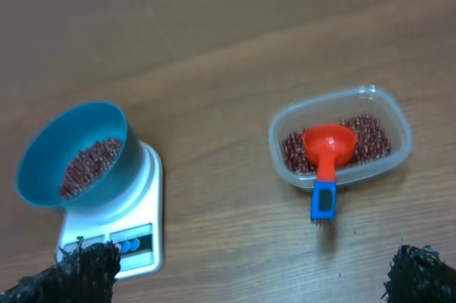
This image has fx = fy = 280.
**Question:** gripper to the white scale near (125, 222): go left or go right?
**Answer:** My answer: left.

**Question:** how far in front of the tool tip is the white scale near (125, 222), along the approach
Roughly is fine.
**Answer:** The white scale near (125, 222): 25 centimeters.

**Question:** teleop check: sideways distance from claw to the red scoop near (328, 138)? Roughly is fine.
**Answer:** Close to 9 centimeters right.

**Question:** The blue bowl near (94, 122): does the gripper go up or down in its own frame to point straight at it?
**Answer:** In the end effector's frame, pointing straight at the blue bowl near (94, 122) requires the gripper to move down.

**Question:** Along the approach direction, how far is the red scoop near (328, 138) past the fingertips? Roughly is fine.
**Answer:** 27 centimeters along the approach axis.

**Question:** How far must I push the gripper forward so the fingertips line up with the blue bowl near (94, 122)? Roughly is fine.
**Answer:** Looks like 35 centimeters.

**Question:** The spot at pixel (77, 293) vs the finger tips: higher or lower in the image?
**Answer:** In the image, the spot at pixel (77, 293) appears lower than the finger tips.

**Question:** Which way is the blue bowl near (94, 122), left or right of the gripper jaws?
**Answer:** Left, I think.

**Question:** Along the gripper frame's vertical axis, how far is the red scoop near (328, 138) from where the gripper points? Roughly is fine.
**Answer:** The up/down move of the end effector in its own frame that lines it up with the red scoop near (328, 138) is 6 centimeters down.

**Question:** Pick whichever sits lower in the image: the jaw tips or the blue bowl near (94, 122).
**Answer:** The jaw tips are lower in the image.

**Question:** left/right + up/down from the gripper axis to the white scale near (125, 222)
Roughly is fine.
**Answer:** The gripper should go 19 centimeters left and 18 centimeters down.

